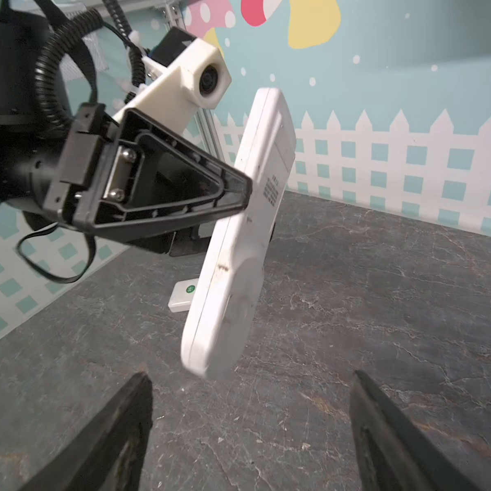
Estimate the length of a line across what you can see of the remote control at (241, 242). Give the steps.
Real size ≈ 14.1 cm
Edges: (197, 376), (287, 106)
Size in pixels = √((287 - 197)² + (376 - 106)²) = 285 px
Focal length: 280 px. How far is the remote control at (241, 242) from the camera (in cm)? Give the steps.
Distance from the camera = focal length × real size / size in pixels = 280 × 14.1 / 285 = 13.9 cm
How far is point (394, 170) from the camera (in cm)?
49.5
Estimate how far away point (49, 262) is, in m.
0.607
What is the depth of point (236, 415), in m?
0.304
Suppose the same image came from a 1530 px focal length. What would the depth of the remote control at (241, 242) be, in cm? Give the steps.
Distance from the camera = focal length × real size / size in pixels = 1530 × 14.1 / 285 = 75.7 cm
